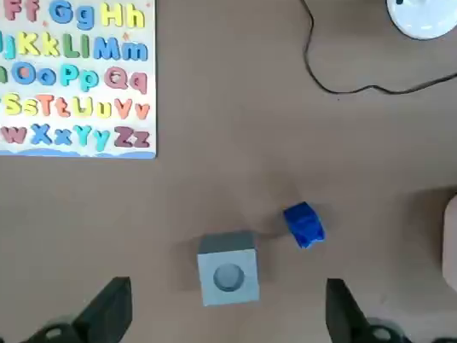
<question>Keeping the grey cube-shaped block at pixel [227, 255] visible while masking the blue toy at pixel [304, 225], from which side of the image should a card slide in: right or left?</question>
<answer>right</answer>
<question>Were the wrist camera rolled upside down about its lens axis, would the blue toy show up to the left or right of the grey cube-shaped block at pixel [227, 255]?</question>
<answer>left</answer>
